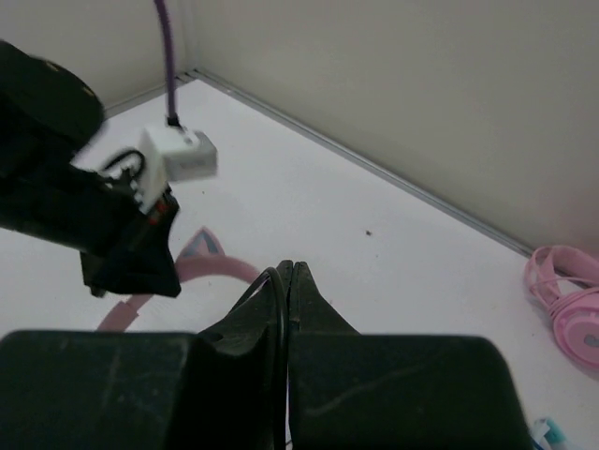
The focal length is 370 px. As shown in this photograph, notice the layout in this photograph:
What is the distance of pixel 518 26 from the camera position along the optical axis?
19.31 inches

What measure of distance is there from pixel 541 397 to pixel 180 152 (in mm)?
538

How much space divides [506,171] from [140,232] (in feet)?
1.898

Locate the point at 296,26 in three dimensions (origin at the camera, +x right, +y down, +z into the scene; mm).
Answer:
(-22, -376, 702)

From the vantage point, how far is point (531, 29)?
0.484m

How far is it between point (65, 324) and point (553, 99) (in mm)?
728

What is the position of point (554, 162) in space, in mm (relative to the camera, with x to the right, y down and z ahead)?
(382, -92, 563)

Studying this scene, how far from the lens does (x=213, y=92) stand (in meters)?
0.870

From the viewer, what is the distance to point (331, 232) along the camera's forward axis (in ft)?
2.051

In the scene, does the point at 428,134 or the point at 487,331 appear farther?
the point at 428,134

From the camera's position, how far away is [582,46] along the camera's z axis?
46.3cm

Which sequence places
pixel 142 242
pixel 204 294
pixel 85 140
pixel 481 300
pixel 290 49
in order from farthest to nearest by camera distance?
pixel 290 49
pixel 481 300
pixel 204 294
pixel 142 242
pixel 85 140

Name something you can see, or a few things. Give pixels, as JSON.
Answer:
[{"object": "thin black cable", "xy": [272, 281]}]

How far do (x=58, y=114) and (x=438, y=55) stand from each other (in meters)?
0.546

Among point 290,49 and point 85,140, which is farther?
point 290,49

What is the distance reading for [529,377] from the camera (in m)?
0.499

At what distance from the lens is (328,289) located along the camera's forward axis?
55.2 centimetres

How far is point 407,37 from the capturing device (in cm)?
58.7
